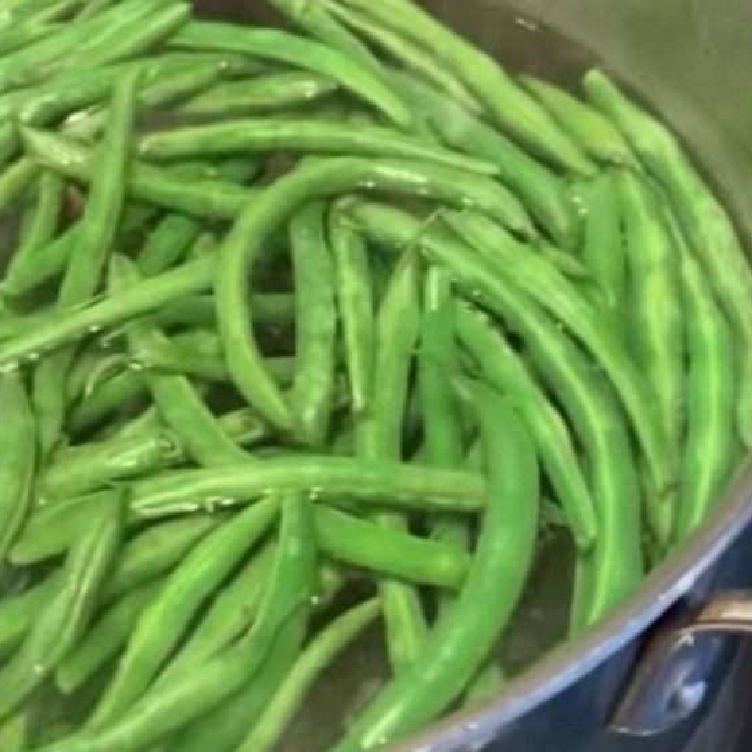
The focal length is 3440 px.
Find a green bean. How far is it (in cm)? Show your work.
Position in the image: (576, 400)
Edges: (394, 210), (640, 574)
Apparent size = √((640 - 394)² + (574 - 210)²) = 439 px
Actual size ≈ 11.3 cm
Depth = focal length · actual size / apparent size = 3440 · 11.3 / 439 = 88.5 cm
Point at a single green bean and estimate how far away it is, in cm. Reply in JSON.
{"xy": [706, 251], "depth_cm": 91.9}
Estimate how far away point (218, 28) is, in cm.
99.8
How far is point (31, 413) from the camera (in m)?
0.909
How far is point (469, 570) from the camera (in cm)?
85.7
